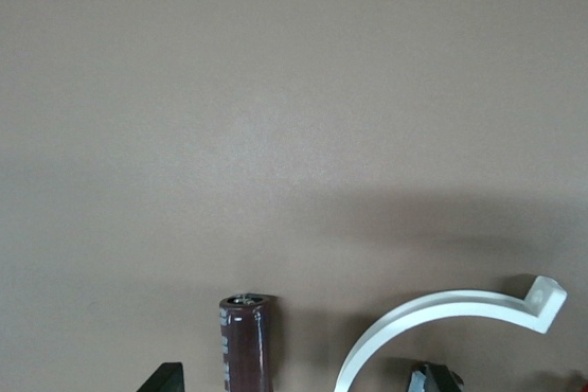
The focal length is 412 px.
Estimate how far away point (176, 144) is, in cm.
25.8
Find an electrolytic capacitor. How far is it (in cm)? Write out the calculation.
Pixel: (248, 349)
Opposite edges: (223, 351), (270, 351)
Size in pixels = 270 - 223 = 47 px
Actual size: about 2.8 cm
Depth = focal length * actual size / size in pixels = 412 * 2.8 / 47 = 24.5 cm
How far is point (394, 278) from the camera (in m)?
0.249
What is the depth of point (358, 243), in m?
0.250
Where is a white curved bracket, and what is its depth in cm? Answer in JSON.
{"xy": [408, 315], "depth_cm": 22.6}
